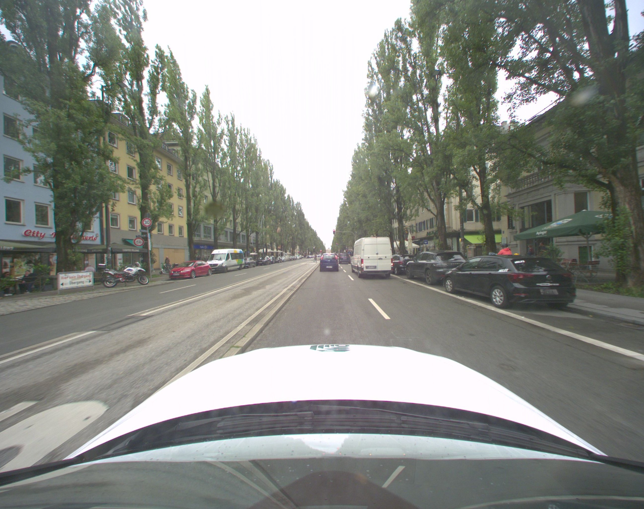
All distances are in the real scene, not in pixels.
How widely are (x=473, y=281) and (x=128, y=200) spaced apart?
113 feet

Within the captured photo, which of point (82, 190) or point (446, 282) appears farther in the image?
point (82, 190)

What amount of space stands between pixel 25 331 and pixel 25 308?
5.48m

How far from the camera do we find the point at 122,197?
26.3 meters

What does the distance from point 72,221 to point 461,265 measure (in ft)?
69.2

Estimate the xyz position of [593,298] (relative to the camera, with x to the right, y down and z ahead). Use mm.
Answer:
(7666, 1273, 6914)

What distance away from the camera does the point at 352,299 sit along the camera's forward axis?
806 centimetres

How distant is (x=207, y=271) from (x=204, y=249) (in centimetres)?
2421

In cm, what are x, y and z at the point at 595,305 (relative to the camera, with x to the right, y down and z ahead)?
(702, 133, 629)

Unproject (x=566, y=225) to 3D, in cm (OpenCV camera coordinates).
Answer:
(935, -106, 937)

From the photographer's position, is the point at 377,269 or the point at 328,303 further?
the point at 377,269

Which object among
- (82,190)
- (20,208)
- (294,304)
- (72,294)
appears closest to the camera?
(294,304)

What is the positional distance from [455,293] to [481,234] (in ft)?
26.5

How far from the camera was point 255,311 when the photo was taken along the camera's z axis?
244 inches

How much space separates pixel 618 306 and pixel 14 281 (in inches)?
912

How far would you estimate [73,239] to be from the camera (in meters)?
15.2

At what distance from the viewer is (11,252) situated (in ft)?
39.1

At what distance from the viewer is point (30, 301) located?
10157 millimetres

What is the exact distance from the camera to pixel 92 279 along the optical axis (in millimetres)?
12727

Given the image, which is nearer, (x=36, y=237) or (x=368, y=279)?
(x=368, y=279)

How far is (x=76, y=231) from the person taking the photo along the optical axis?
15.1 meters

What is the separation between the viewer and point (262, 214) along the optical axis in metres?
56.4

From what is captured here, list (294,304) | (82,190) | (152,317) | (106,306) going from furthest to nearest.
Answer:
(82,190)
(106,306)
(294,304)
(152,317)
